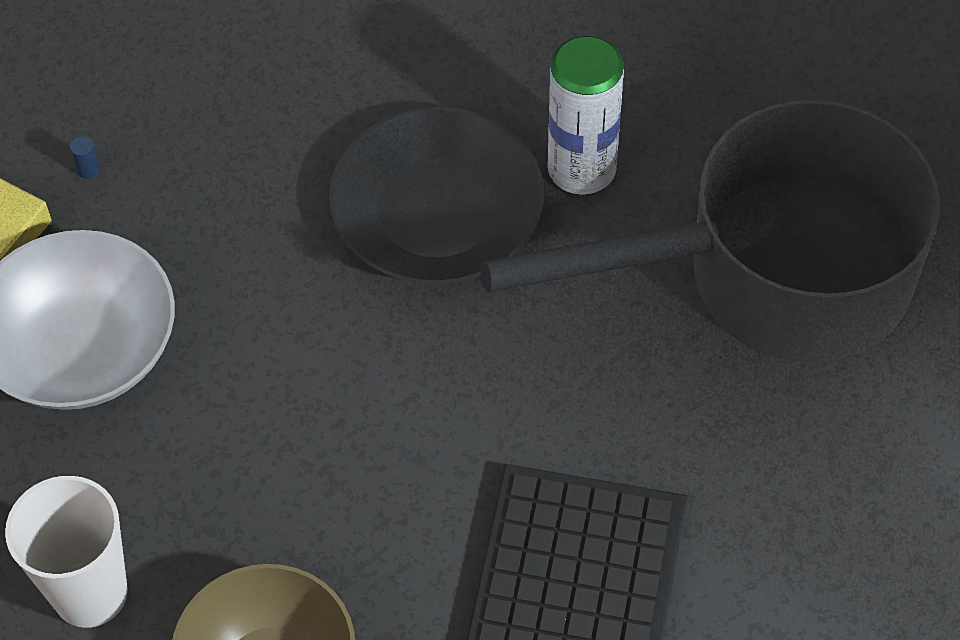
the depth at the cap near (85, 157) in feet?
Answer:
5.2 feet
Q: distance between the cap near (85, 157) and the bowl near (80, 318) in feet?
Answer:
0.4 feet
What is the true 3D distance from the cup near (67, 543) to the can near (584, 114) in feet?
Answer:
1.6 feet
Please report the distance between the lens and the can near (584, 114). Measure in feet.
Answer:
5.0 feet
Could you estimate how far pixel (85, 484) is from the camera in feet?
Answer:
4.5 feet
Can you tell how far the bowl near (80, 318) is from the camera in feet?
Answer:
5.1 feet
